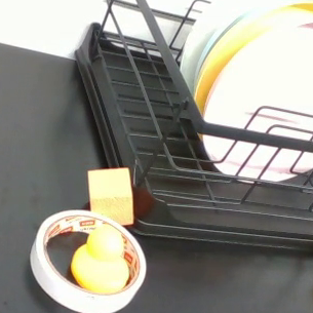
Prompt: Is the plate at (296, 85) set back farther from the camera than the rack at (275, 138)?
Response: yes

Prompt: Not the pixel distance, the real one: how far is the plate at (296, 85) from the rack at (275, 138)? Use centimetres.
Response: 16.7

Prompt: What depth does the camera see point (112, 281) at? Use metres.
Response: 0.476

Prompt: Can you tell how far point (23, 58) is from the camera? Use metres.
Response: 0.701

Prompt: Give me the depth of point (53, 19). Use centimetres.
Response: 72.6

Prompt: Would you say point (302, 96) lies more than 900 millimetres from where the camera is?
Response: no

